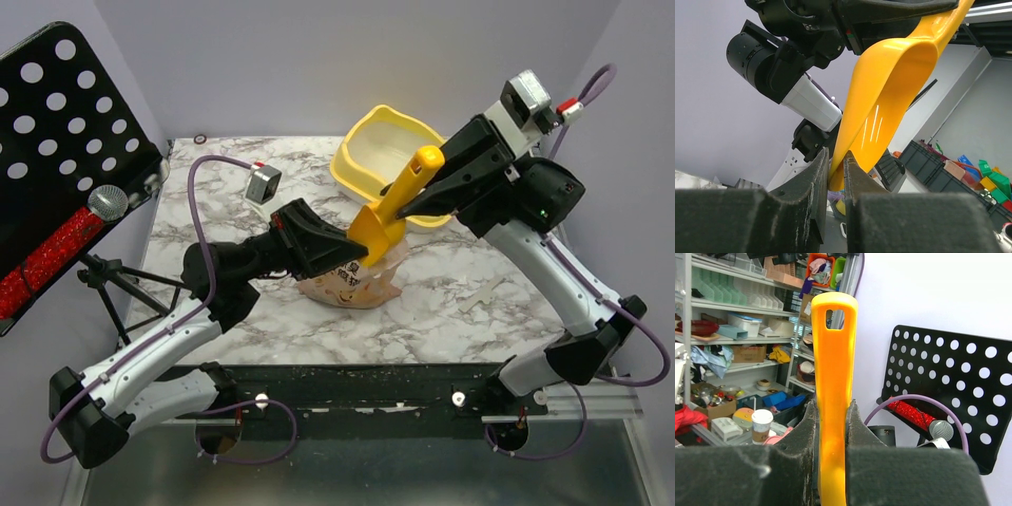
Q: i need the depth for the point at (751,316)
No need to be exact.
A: about 2.2 m
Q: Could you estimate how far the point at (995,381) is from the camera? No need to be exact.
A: about 0.4 m
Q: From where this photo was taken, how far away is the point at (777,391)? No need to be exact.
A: about 2.8 m
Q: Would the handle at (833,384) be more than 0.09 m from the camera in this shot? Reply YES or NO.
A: YES
